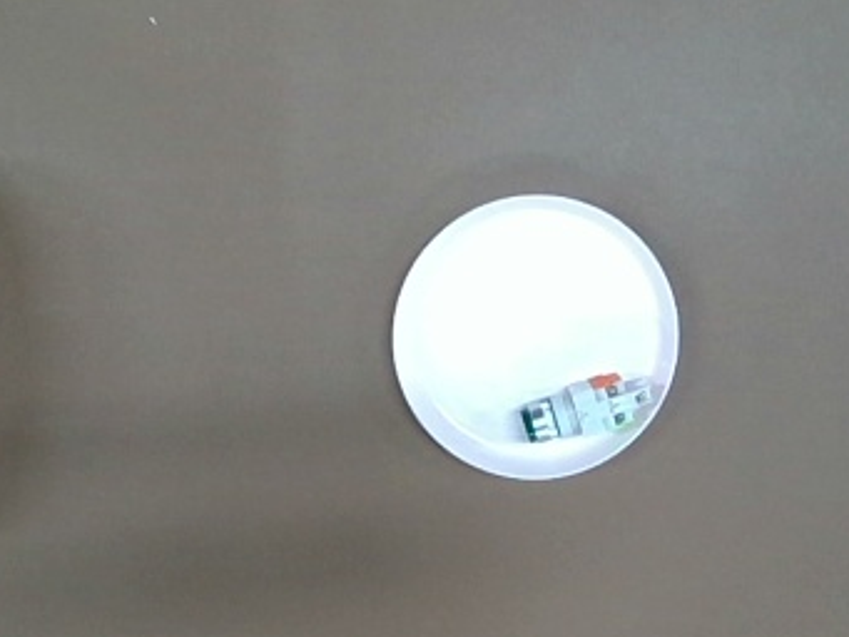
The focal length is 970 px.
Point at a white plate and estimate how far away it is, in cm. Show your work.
Location: (534, 297)
Edge pixels: (394, 337), (678, 337)
Apparent span = 678 - 394 = 284 px
Actual span ≈ 18.5 cm
Depth = focal length · actual span / apparent span = 970 · 18.5 / 284 = 63.2 cm
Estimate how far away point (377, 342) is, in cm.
64.5
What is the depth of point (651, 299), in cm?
62.7
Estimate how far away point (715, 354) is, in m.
0.64
